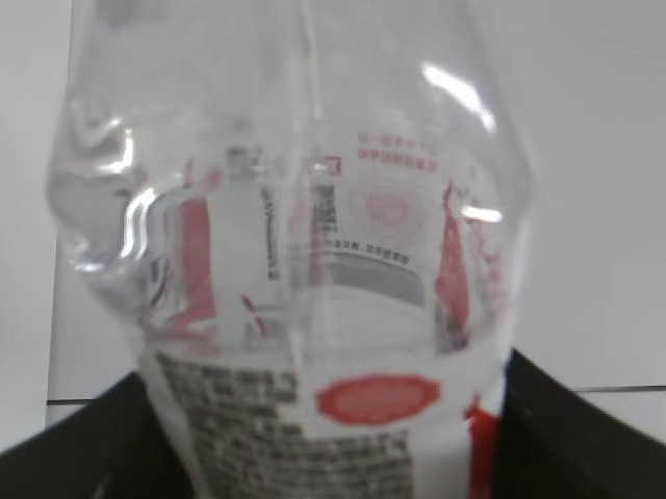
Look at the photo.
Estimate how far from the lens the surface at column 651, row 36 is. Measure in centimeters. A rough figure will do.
It's about 34 cm away.
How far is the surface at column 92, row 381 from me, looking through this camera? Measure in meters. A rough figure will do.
The depth is 0.32 m.
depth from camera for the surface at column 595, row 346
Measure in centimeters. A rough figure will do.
It's roughly 31 cm from the lens.
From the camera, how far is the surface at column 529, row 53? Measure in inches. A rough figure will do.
It's about 13 in away.
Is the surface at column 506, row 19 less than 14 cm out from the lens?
no
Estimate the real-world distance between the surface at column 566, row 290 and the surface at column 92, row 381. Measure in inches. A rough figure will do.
12 in or so.
